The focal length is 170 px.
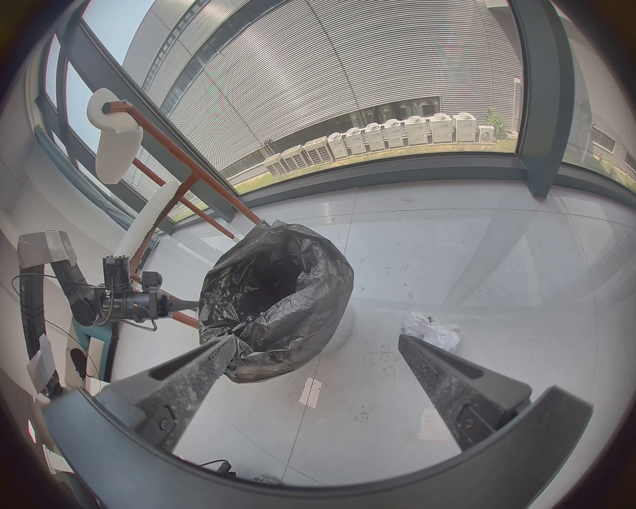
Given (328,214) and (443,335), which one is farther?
(328,214)

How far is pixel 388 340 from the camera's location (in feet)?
1.15

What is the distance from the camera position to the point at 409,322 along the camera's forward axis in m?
0.32

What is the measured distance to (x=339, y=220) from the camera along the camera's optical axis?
0.60m

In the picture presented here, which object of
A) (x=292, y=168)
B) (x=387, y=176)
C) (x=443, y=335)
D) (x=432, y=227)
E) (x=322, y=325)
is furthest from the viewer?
(x=292, y=168)

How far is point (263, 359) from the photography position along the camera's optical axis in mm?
194

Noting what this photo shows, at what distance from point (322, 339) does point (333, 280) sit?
81 millimetres

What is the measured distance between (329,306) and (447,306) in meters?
0.31

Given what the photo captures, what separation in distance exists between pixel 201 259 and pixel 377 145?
112.3cm

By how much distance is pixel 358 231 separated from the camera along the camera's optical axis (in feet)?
1.78

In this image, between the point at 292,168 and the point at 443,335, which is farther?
the point at 292,168

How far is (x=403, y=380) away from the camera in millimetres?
293

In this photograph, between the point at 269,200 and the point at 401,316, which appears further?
the point at 269,200

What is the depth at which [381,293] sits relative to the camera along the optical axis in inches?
16.36

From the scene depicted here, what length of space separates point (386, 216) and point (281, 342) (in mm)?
476

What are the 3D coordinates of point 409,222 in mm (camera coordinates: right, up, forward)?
(276, 95, 474)

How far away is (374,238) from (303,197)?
0.41 metres

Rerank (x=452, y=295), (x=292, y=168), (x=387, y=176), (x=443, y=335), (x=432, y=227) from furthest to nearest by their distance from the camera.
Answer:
(x=292, y=168) → (x=387, y=176) → (x=432, y=227) → (x=452, y=295) → (x=443, y=335)

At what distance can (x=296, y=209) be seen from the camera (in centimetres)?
74.5

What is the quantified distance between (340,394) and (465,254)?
46.0 cm

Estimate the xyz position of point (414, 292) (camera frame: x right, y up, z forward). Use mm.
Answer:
(236, -90, 377)

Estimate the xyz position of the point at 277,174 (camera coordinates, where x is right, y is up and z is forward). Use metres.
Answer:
(-0.199, 0.398, 0.801)

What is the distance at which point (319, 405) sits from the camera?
33.4 cm
